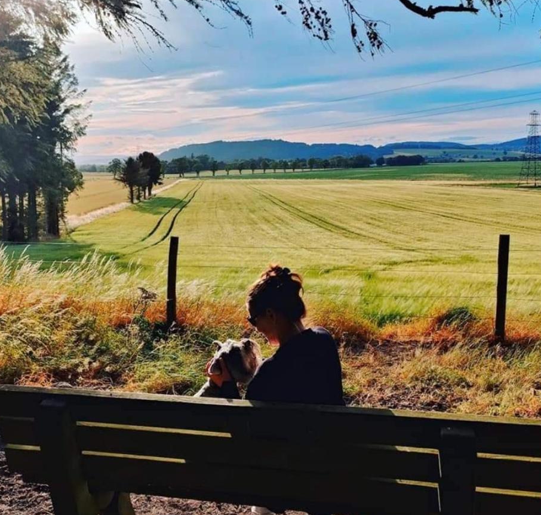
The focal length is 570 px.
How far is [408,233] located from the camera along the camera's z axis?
37.6m

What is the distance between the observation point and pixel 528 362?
5744 mm

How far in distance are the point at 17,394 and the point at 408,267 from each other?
21.5m

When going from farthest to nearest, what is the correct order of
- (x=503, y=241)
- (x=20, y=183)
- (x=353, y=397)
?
(x=20, y=183), (x=503, y=241), (x=353, y=397)

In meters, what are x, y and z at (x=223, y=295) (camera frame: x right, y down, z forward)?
(-0.66, 0.53, 7.99)

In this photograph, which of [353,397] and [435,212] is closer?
[353,397]

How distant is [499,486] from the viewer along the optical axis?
6.53 ft

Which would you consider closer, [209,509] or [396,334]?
[209,509]

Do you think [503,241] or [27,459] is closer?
[27,459]

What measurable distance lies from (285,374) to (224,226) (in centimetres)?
4212

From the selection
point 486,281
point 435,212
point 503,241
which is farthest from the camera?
point 435,212

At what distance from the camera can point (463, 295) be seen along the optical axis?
10.5 meters

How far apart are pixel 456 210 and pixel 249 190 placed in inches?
1452

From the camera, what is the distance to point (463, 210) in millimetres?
46041

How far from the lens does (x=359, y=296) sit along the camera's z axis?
9444 millimetres

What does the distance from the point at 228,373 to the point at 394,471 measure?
114 centimetres

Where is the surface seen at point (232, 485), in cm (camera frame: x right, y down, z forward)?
(-14, 86, 215)

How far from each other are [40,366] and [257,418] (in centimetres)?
408

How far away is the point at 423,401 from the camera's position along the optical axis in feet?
16.2

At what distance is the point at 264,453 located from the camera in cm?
206

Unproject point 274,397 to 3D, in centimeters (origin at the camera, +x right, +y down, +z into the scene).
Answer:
(2, 61, 248)

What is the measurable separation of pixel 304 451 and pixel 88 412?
827 millimetres

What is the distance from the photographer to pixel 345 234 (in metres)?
39.4
